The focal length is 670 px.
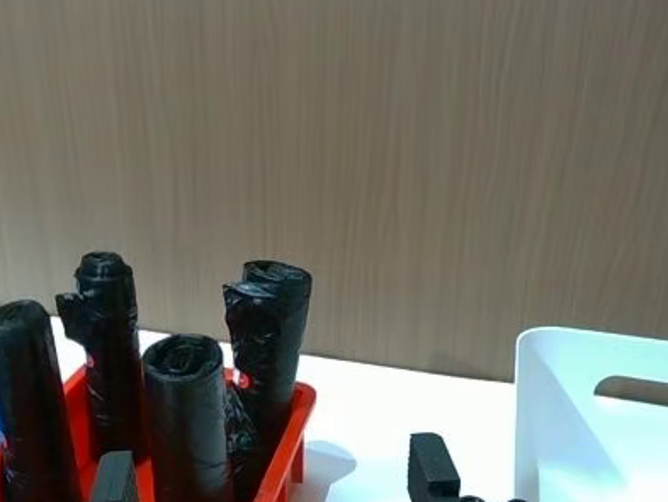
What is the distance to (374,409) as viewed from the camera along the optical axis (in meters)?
0.579

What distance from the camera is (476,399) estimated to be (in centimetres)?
60.0

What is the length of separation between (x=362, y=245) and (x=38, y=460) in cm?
33.4

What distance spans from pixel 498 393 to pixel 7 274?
20.60 inches

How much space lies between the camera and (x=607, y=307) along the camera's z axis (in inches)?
22.90

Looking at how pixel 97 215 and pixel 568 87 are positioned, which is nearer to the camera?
pixel 568 87

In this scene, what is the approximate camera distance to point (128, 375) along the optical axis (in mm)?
458

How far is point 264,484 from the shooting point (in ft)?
1.257

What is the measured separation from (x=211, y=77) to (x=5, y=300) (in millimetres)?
362

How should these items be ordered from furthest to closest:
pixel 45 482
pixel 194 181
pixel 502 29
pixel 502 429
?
pixel 194 181
pixel 502 429
pixel 502 29
pixel 45 482

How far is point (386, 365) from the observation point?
64.6 cm

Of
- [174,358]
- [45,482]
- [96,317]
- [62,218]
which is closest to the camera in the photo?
[174,358]

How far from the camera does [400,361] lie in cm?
64.2

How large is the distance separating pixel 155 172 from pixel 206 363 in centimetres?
34.3

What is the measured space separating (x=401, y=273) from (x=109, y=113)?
30.9 centimetres

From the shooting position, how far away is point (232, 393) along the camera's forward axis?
0.442 meters

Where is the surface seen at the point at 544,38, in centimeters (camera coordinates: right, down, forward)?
(15.5, -15.8, 51.6)

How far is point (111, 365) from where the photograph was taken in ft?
1.474

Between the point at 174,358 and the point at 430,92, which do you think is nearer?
the point at 174,358

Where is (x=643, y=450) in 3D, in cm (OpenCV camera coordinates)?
(21.0, 13.6, 48.0)

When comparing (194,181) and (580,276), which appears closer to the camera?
(580,276)

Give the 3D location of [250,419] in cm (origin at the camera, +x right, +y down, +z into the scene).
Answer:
(-5.5, 11.1, 43.7)

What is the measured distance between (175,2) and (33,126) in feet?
0.649
